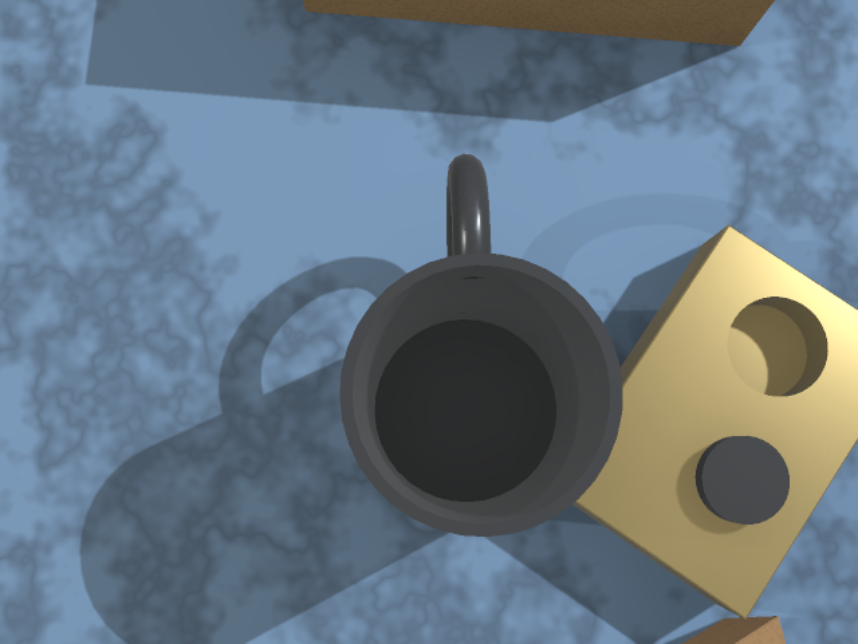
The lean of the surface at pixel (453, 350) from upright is 90°.
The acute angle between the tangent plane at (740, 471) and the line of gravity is 90°.
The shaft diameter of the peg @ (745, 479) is 1 inch.
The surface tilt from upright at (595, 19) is 0°.
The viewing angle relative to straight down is 8°.
